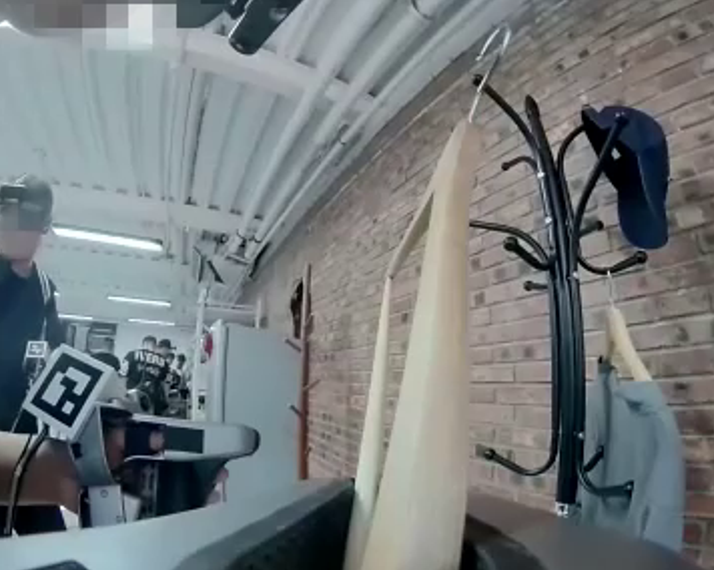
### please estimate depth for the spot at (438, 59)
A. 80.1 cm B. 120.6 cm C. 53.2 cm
B

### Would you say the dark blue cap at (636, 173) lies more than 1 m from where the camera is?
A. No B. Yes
A

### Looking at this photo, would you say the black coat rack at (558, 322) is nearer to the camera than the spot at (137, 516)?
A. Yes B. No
B

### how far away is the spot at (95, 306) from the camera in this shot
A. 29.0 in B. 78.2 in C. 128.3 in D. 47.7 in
C

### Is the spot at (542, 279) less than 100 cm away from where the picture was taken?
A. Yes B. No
A

